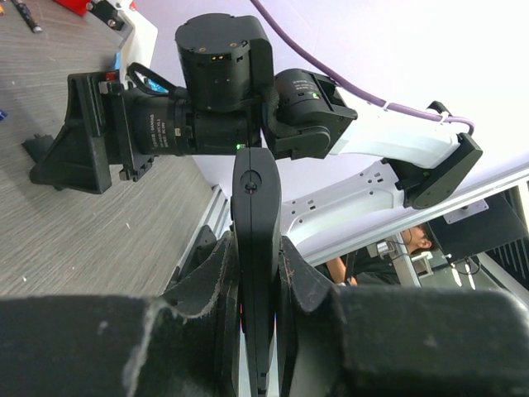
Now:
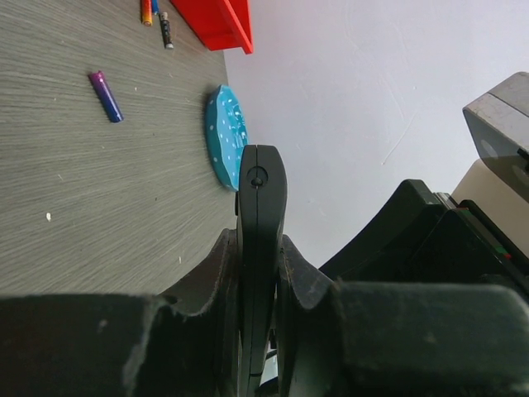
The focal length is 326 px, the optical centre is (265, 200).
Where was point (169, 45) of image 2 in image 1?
[37, 28]
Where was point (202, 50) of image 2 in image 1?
[83, 23]
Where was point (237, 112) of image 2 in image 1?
hidden
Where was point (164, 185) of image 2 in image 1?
hidden
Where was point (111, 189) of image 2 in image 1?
[23, 181]
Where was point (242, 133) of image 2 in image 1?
hidden
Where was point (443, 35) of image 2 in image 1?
out of view
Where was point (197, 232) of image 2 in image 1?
[140, 198]
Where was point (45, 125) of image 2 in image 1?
out of view
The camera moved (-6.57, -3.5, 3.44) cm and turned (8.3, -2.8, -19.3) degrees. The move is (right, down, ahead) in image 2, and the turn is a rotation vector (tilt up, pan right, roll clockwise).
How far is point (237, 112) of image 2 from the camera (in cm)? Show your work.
In image 1: hidden, so can't triangulate
Estimated depth ~ 64.4 cm
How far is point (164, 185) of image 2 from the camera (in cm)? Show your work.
In image 1: hidden, so can't triangulate
Estimated depth ~ 36.5 cm
